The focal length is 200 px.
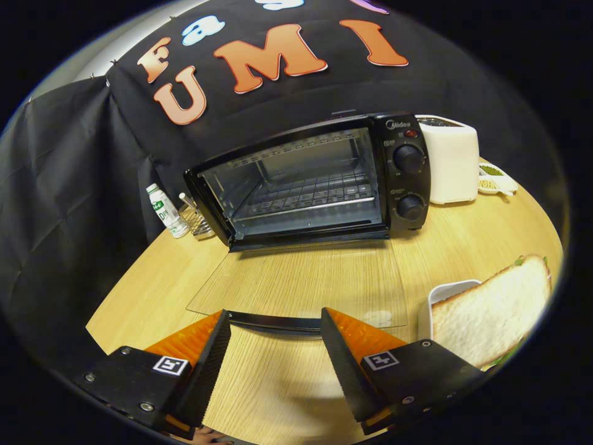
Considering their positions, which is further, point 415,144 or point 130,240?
point 130,240

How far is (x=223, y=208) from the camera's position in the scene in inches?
12.24

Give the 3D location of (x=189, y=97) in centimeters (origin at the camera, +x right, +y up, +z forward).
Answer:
(-40.3, 59.3, 58.0)

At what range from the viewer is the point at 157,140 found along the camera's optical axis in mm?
723

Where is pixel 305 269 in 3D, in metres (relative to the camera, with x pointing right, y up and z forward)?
(0.014, -0.079, 0.295)

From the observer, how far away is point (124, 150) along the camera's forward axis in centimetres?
66.1

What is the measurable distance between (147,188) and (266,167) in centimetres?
33.3

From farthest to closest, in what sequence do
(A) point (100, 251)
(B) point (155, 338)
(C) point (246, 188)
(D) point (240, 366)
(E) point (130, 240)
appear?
(E) point (130, 240) → (A) point (100, 251) → (C) point (246, 188) → (B) point (155, 338) → (D) point (240, 366)

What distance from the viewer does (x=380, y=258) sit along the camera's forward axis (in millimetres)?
269

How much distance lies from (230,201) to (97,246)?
82.3 cm

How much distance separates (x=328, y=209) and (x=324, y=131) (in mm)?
163

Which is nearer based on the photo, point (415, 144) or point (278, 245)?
point (415, 144)

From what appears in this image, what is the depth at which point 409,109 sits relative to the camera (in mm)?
489

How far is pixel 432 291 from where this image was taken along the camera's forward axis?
0.472ft

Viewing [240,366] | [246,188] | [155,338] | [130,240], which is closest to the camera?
[240,366]

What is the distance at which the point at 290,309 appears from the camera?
0.791 ft

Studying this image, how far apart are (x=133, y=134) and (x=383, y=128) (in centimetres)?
110.2

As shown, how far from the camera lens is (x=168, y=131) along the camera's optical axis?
0.690 meters

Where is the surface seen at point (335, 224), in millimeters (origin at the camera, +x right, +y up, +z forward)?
(62, -2, 315)

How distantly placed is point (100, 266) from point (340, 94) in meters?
1.260

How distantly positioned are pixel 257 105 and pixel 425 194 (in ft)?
2.090

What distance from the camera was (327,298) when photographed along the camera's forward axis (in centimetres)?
24.1

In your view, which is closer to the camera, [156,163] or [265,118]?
[265,118]
